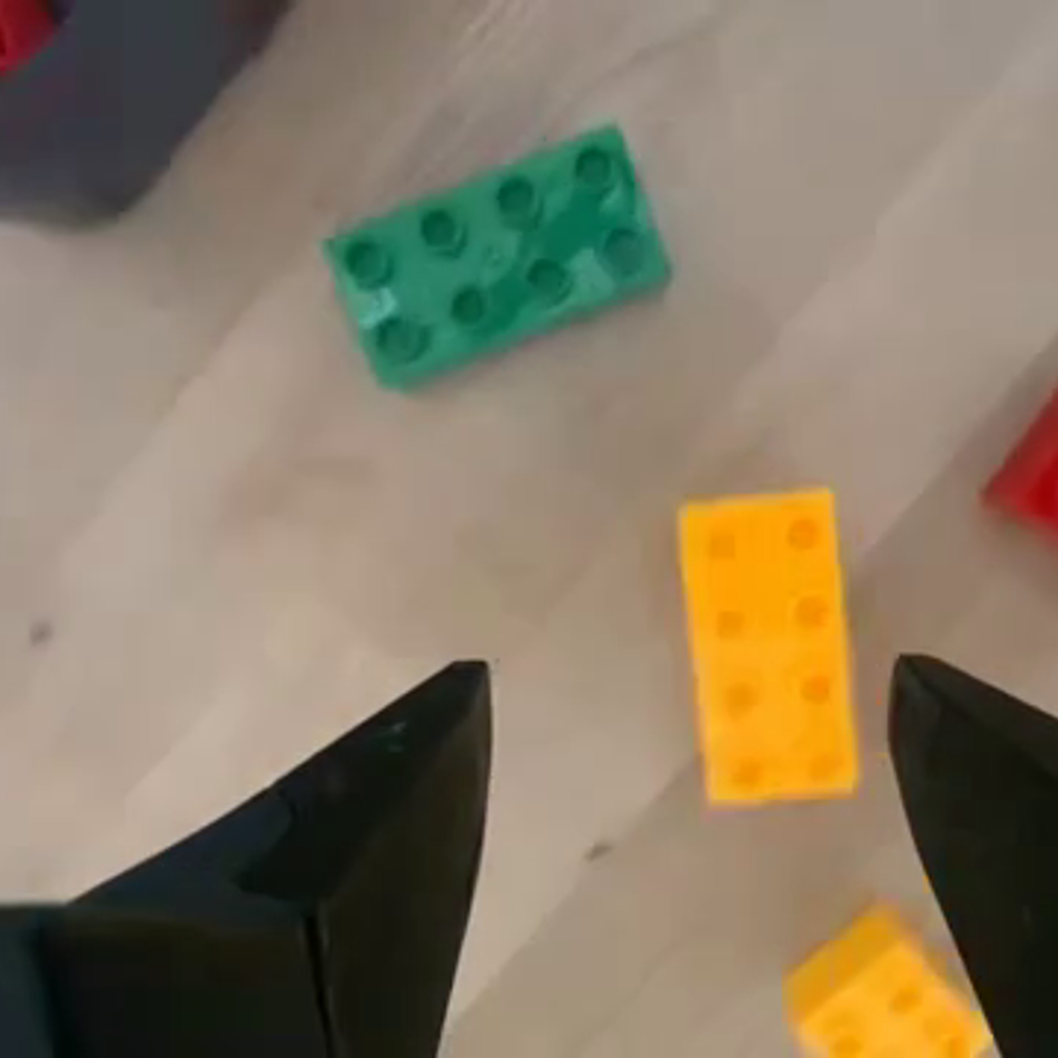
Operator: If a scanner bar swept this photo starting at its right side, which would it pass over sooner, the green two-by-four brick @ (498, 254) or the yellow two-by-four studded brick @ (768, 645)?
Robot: the yellow two-by-four studded brick
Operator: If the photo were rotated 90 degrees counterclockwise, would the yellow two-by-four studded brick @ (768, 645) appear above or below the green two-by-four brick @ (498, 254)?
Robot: above
